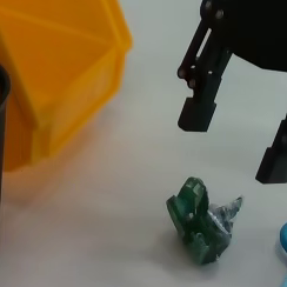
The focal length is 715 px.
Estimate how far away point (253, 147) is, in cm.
52.3
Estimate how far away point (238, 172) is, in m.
0.491
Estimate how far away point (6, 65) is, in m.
0.381
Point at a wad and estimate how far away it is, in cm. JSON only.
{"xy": [201, 218], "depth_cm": 39.6}
